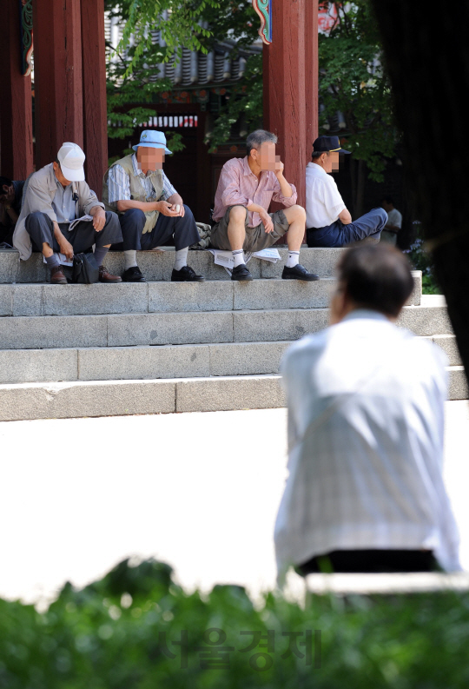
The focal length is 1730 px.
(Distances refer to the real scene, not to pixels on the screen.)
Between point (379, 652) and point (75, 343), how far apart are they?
38.6ft

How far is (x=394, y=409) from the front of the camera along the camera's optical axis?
14.9ft

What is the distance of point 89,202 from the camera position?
1623 centimetres

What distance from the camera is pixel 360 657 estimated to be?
3.50m

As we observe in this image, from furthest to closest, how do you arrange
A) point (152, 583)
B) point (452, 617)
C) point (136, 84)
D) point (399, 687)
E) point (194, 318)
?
point (136, 84)
point (194, 318)
point (152, 583)
point (452, 617)
point (399, 687)

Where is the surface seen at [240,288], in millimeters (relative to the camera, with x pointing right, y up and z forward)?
(54, 541, 16547)

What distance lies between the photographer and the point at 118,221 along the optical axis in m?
15.9

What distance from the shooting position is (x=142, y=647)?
374 cm

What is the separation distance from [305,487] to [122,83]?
25625mm

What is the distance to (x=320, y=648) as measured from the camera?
362 centimetres

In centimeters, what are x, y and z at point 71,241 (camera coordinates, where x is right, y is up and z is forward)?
(-151, 96, 1599)

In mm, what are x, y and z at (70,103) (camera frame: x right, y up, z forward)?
(-1847, 2715, 19484)

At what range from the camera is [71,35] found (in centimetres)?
1948

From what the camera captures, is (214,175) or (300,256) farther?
(214,175)

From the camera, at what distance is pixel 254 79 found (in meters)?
30.7

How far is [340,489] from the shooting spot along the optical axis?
177 inches

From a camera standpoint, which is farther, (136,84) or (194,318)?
(136,84)

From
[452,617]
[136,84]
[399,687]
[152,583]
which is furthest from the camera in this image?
[136,84]

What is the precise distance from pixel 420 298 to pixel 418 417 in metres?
13.1

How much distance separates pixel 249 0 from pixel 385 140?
11.2ft

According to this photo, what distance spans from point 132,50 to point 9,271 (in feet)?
30.8

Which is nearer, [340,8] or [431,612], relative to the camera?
[431,612]

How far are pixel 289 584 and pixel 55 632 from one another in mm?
647
